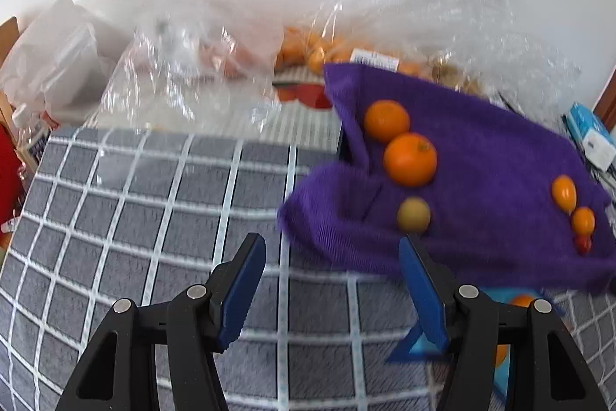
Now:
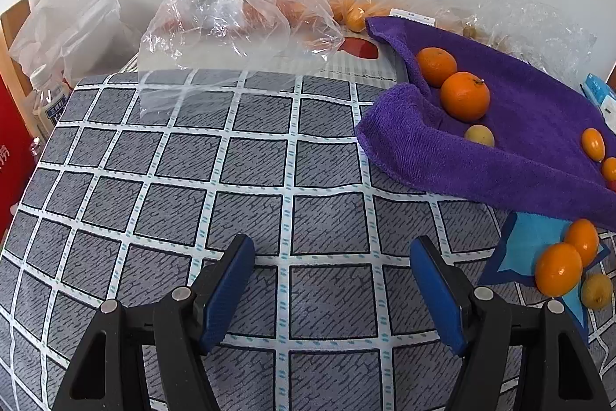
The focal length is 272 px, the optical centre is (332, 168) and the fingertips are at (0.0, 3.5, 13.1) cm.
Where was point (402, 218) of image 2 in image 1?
[315, 299]
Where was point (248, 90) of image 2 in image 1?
[191, 158]
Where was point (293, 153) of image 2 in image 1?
[223, 229]
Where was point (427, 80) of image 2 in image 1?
[371, 141]
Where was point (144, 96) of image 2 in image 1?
[104, 158]
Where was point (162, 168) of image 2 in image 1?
[117, 233]
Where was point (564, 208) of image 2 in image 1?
[506, 280]
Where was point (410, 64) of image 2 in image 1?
[347, 131]
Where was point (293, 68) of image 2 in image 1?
[239, 128]
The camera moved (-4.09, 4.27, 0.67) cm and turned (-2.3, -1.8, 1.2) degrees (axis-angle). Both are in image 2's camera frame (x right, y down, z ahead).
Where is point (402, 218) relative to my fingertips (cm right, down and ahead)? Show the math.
Same point in image 1: (315, 299)
Lens distortion: small
With the camera's turn undone = (315, 299) rotated by (2.3, 1.8, -1.2) degrees = (326, 286)
Parallax in x = 326 − 402 = -76 px
Pixels from centre = 326 − 332 = -6 px
Depth = (focal length × move right − pixels from centre × move ahead) / parallax = (272 × (-4.09) − (-6) × 0.67) / (-76) = (-1112.48 − (-4.02)) / (-76) = -1108.46 / (-76) = 14.6 cm
Right of the camera ≈ 3.9 cm
Down from the camera ≈ 2.8 cm
From the fingertips = (right, down, depth) − fingertips = (3.9, 2.8, 14.6) − (0.0, 3.5, 13.1) = (3.9, -0.7, 1.5) cm
Between the fingers? no
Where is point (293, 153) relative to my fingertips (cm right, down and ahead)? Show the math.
Same point in image 1: (223, 229)
Lens distortion: too large to triangulate
Depth ≈ 15.6 cm
Right of the camera = (x − centre x) × depth / focal length = (293 − 332) × 15.6 / 272 = -2.2 cm
Down from the camera = (y − centre y) × depth / focal length = (153 − 168) × 15.6 / 272 = -0.9 cm
From the fingertips = (right, down, depth) − fingertips = (-2.2, -0.9, 15.6) − (0.0, 3.5, 13.1) = (-2.2, -4.4, 2.5) cm
Between the fingers? no
